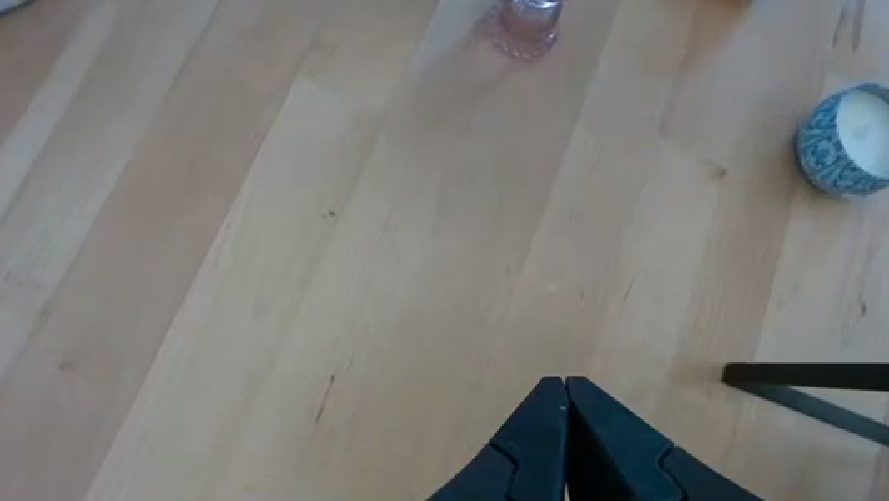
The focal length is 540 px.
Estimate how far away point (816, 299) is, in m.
0.318
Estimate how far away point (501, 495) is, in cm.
6.1
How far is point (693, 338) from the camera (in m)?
0.296
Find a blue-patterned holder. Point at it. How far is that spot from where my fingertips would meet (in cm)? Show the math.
Where the fingertips would meet: pixel (560, 400), depth ≈ 11.0 cm
Blue-patterned holder: pixel (833, 172), depth ≈ 30.5 cm
Ahead = object depth - fingertip depth = 30.5 - 11.0 = 19.5 cm
Right of the fingertips ≈ 17.4 cm
Down from the fingertips ≈ -9.5 cm
Straight-line distance = √(ahead² + right² + down²) = √(19.5² + 17.4² + (-9.5)²) = 27.8 cm
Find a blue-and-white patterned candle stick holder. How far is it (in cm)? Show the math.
Location: (859, 134)
Edges: (834, 94), (882, 190)
Apparent span = √((882 - 834)² + (190 - 94)²) = 107 px
True span ≈ 6.0 cm
Depth = focal length × true span / apparent span = 540 × 6.0 / 107 = 30.3 cm
